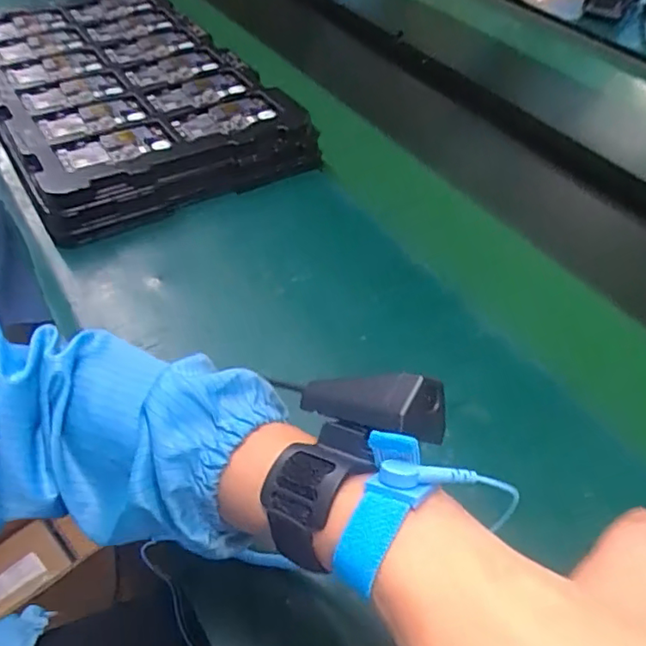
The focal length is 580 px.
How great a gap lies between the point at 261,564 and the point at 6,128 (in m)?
0.613

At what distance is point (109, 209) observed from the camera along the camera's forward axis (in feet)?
2.082

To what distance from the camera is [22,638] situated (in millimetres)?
462

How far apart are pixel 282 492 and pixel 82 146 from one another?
22.99 inches

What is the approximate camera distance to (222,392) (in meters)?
0.289

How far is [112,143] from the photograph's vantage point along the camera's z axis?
27.46 inches

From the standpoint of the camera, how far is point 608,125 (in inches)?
44.58

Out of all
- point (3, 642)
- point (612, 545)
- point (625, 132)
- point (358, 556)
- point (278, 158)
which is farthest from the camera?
point (625, 132)

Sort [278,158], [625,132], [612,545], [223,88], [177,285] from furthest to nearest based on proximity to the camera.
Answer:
1. [625,132]
2. [223,88]
3. [278,158]
4. [177,285]
5. [612,545]

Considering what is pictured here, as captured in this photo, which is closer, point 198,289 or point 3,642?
point 3,642

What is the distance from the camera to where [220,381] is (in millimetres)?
290

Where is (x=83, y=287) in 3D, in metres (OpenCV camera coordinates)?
(-0.253, -0.036, 0.614)

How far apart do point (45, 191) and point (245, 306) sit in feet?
0.801

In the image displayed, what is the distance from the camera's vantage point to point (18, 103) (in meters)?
0.761

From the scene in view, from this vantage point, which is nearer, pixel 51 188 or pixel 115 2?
pixel 51 188

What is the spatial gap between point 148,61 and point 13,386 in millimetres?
708

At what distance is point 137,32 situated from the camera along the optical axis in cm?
93.3

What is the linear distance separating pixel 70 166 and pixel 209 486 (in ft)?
1.714

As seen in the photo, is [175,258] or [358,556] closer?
[358,556]

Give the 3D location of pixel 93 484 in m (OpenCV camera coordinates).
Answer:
(-0.128, 0.090, 0.311)

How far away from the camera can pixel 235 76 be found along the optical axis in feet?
2.684

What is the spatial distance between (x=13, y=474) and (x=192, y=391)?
0.382ft

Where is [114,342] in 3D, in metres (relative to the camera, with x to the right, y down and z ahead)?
(-0.130, 0.013, 0.357)
